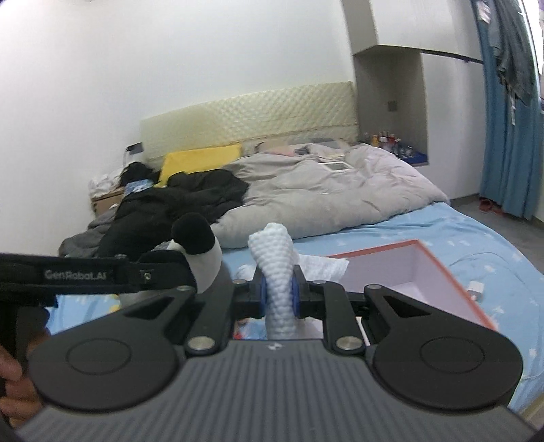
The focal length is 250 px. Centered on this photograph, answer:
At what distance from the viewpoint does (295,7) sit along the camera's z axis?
162.9 centimetres

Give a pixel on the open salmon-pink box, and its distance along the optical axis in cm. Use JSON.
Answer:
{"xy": [408, 272], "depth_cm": 51.3}

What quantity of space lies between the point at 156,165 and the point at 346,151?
152.1 centimetres

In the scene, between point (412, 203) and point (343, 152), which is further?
point (343, 152)

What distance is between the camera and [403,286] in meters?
0.517

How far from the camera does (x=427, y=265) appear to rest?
1.460ft

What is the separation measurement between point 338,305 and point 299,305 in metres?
0.024

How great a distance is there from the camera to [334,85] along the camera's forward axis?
1837 millimetres

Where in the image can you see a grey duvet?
(323, 194)

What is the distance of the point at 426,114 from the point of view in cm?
154.1

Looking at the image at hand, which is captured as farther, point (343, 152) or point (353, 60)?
point (353, 60)

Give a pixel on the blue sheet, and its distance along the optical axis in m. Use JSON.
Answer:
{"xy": [476, 245], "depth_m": 0.572}

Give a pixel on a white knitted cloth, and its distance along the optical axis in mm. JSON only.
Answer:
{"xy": [274, 258], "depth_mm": 130}

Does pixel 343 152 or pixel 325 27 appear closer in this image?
pixel 343 152

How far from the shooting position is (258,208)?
826 millimetres

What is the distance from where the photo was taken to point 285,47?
1.773 m

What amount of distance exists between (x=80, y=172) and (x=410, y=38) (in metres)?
2.706

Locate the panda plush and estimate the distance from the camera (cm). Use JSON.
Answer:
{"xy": [201, 252], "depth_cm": 19.1}

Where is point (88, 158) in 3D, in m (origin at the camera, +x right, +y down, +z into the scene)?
(-1.598, -0.435, 1.678)

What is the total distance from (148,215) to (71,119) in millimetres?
1640

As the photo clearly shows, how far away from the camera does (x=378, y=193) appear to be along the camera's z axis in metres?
0.899

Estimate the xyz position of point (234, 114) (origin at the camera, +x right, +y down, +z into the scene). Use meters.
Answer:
(-0.334, -0.761, 1.891)
